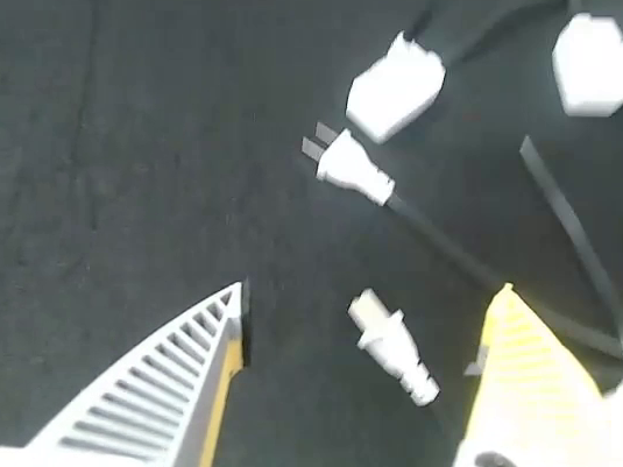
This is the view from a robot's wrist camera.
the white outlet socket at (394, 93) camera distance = 272 millimeters
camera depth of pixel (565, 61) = 306 millimeters
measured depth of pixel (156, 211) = 258 millimeters
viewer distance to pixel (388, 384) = 243 millimeters
